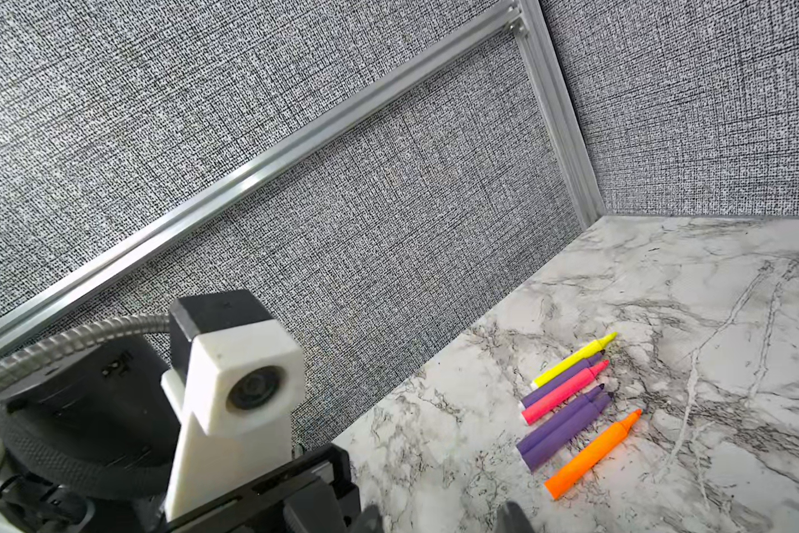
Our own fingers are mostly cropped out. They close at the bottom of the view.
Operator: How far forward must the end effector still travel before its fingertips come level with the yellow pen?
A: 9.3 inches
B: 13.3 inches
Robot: B
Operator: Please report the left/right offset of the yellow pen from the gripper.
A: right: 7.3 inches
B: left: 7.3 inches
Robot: A
